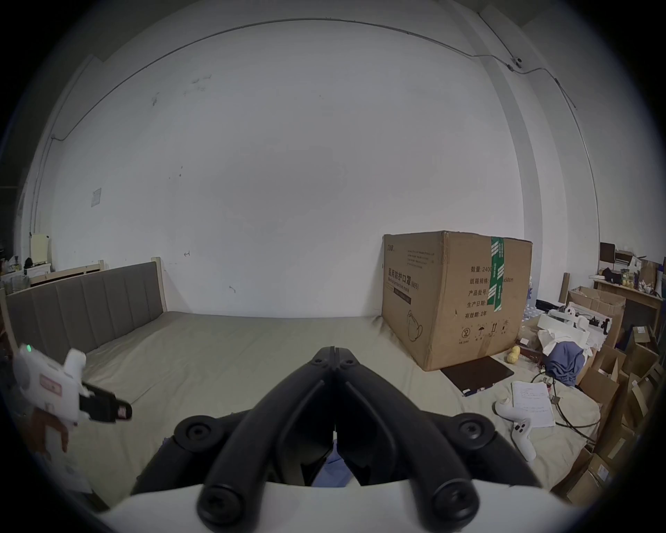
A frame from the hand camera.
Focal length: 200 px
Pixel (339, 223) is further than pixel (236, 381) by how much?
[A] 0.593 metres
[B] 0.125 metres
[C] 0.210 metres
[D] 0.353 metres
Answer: A
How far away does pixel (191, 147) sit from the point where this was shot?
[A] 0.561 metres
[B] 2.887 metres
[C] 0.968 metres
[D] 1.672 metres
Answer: C
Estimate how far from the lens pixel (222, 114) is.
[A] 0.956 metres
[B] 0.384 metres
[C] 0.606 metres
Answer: A
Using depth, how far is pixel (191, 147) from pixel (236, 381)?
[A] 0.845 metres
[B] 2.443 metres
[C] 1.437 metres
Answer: C
